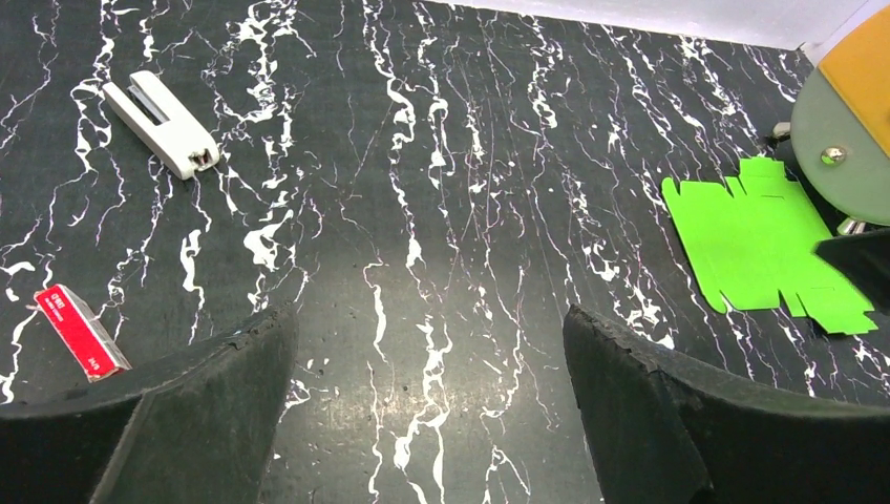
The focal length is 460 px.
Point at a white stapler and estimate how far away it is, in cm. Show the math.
Pixel: (181, 142)
Edges: (129, 87), (205, 169)
Size in the image = √((205 - 129)² + (169 - 87)²) = 112 px
Physical size ≈ 9.6 cm
Depth = focal length · physical size / size in the image = 460 · 9.6 / 112 = 39.4 cm
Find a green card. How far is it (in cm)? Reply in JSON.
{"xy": [751, 230], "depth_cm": 51.7}
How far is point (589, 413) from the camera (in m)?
0.123
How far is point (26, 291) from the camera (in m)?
0.310
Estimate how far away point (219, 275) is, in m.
0.348
